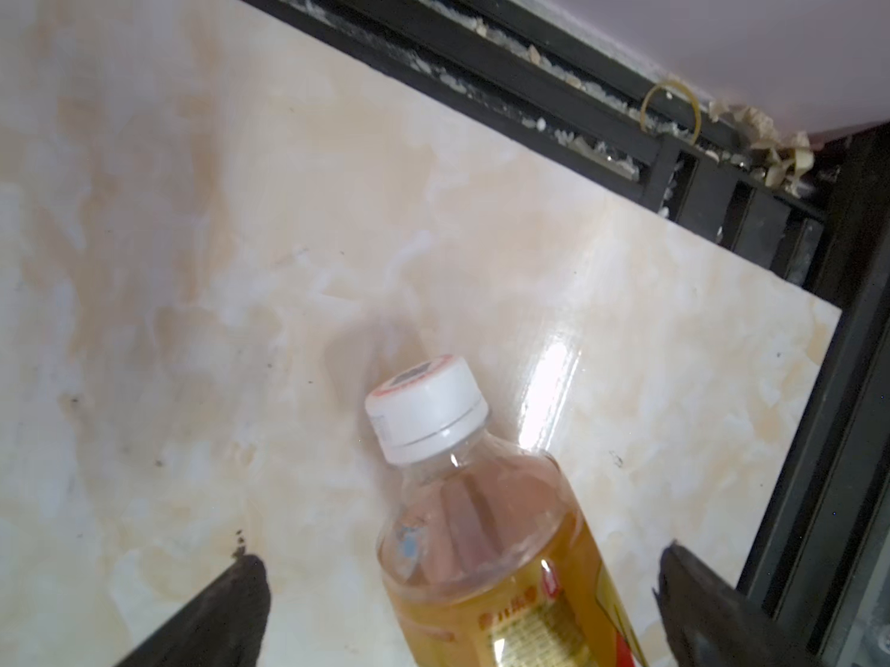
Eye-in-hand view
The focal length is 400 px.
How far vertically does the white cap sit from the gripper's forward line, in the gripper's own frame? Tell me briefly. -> 29 mm up relative to the gripper axis.
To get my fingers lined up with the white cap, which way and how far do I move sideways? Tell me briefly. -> 7 mm to the left.
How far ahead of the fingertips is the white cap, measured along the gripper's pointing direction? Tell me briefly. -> Close to 20 mm.
